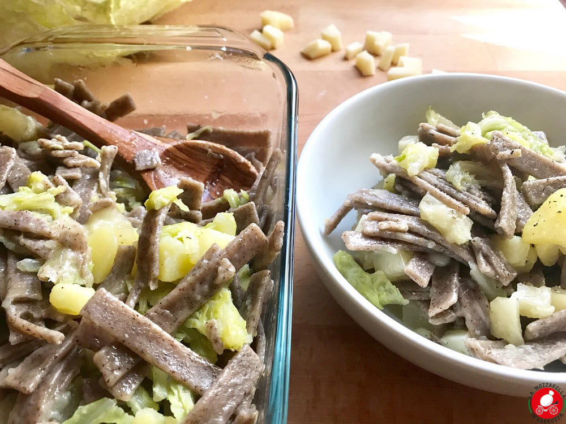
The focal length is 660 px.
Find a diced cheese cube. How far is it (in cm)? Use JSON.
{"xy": [506, 320], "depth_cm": 25.9}
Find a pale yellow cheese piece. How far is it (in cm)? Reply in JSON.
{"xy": [402, 72], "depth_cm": 40.8}
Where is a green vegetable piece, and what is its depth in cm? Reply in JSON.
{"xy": [368, 282], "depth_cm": 27.9}
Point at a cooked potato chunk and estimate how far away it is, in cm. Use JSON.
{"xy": [107, 239], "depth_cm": 26.5}
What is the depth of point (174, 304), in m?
0.243
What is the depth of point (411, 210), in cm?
28.9
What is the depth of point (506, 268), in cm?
27.1
